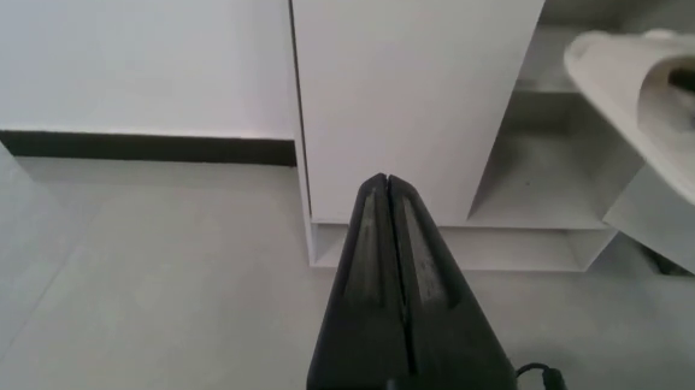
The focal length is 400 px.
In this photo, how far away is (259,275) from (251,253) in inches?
1.67

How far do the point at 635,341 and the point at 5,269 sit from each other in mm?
958

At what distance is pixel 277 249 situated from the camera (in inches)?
25.45

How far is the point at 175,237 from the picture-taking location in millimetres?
653

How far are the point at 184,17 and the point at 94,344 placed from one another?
0.480m

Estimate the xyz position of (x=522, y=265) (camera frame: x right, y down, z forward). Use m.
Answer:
(0.283, 0.114, 0.627)

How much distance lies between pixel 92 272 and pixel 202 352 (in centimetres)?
22.9

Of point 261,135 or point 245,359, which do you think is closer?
point 245,359

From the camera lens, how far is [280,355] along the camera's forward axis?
0.538m

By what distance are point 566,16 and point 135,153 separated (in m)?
0.769

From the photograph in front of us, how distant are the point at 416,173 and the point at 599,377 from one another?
0.392m

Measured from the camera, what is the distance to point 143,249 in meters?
0.638

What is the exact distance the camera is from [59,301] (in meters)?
0.578

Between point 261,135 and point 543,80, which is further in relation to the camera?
point 261,135

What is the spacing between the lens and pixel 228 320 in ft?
1.862

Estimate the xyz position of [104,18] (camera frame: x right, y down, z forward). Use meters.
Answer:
(-0.356, -0.258, 0.585)

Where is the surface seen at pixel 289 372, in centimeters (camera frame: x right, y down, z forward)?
(-7.8, 24.0, 52.5)

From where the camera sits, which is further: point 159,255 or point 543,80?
point 159,255

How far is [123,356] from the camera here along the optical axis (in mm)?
532

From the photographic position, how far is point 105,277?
604mm

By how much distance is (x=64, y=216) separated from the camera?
0.675 meters
